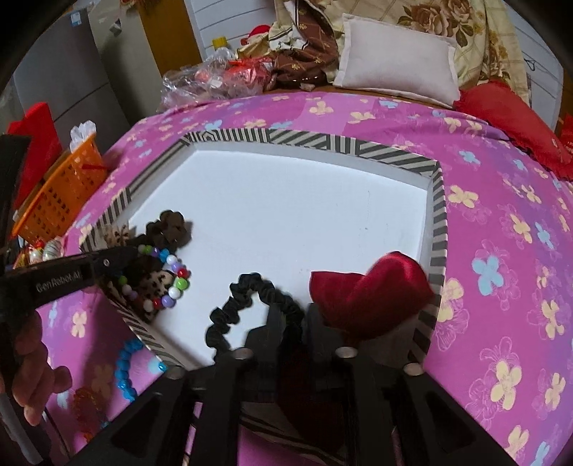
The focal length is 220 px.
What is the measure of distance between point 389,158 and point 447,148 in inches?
6.02

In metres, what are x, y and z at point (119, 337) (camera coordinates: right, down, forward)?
(-0.139, 0.068, 0.132)

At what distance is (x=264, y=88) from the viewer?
0.56m

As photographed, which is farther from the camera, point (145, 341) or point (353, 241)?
point (353, 241)

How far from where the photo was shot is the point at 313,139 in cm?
20.2

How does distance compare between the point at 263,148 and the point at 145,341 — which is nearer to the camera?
the point at 145,341

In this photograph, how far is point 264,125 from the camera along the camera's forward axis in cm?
32.2

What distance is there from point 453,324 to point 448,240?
0.07 m

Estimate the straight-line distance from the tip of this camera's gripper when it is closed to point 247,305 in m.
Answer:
0.03

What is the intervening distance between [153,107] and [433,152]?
1.62 meters

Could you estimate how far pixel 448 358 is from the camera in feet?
0.34

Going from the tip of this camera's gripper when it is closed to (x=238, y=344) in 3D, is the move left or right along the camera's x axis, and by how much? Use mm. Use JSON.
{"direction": "left", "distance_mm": 33}

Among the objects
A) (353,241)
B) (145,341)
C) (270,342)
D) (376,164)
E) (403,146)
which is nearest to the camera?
(270,342)

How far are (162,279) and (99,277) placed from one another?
57 mm

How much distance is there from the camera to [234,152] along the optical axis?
0.869ft

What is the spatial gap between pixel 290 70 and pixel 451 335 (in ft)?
2.44

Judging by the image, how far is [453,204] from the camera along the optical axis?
17.1 centimetres

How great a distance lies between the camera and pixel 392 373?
0.06 meters

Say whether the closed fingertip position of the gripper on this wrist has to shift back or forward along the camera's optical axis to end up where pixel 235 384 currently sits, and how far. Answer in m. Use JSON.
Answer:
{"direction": "back", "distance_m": 0.073}

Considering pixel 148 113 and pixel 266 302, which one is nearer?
pixel 266 302

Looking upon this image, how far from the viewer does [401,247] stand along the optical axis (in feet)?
0.50

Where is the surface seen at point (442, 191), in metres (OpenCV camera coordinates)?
(0.115, -0.047, 0.131)

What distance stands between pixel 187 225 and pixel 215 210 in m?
0.03

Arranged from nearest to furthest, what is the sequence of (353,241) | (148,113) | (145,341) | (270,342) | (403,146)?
(270,342), (145,341), (353,241), (403,146), (148,113)

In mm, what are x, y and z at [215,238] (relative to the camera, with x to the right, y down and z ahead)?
(-65, -14, 187)

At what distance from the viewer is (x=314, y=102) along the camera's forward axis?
358mm

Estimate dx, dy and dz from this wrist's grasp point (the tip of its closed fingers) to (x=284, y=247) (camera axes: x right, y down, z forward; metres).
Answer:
(-0.004, -0.042, 0.040)
